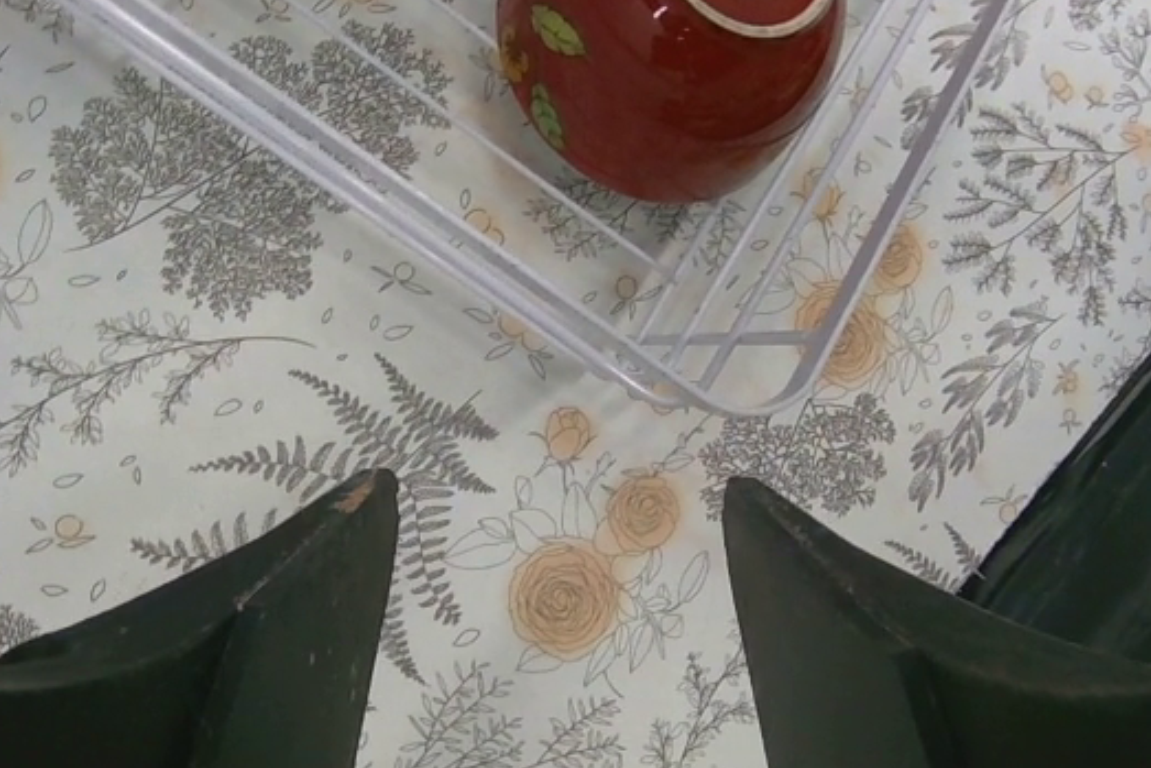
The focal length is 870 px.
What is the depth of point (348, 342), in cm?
28.9
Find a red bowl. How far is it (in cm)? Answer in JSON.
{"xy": [667, 16], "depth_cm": 23.4}
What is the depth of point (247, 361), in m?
0.280
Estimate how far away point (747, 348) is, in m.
0.326
